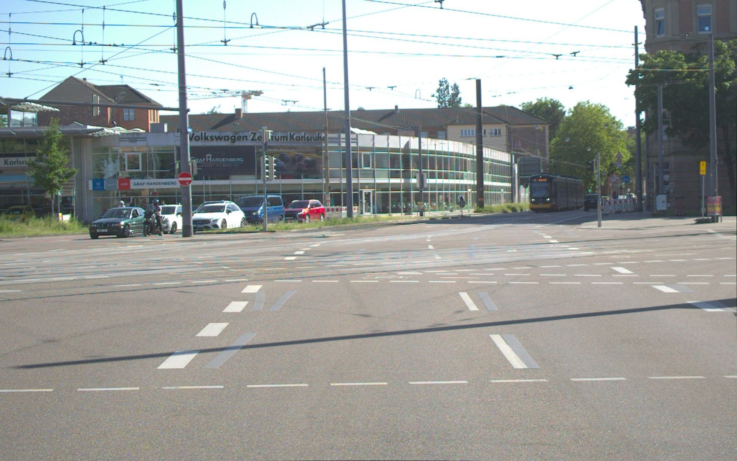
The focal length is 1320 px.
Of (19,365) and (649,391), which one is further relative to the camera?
(19,365)

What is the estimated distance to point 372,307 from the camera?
18662mm

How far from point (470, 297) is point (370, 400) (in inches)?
393

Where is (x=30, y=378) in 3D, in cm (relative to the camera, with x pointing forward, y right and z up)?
(1173, -299, -135)

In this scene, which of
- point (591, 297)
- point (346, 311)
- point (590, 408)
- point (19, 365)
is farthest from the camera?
point (591, 297)

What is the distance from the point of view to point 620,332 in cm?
1576

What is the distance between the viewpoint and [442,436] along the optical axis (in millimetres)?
8749

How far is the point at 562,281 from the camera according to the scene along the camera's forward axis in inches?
917

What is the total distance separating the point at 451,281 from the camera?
2324 cm

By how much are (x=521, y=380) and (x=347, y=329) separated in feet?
15.4

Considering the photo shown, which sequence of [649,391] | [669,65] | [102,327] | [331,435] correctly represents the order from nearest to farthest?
[331,435] → [649,391] → [102,327] → [669,65]

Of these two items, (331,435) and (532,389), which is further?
(532,389)

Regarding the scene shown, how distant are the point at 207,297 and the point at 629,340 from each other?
7.52m

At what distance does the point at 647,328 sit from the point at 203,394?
23.4 ft

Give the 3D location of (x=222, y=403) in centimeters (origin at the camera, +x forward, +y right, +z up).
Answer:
(1030, -113, -138)

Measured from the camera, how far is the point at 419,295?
67.2ft

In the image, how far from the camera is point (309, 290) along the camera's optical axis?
21385 mm

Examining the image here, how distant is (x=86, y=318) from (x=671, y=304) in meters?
8.36

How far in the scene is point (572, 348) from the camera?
14.2 m

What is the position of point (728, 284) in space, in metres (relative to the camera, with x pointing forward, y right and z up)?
(22.83, 6.29, -1.00)

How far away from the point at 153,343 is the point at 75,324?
234 cm

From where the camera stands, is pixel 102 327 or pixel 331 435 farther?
pixel 102 327

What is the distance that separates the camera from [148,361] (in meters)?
13.0
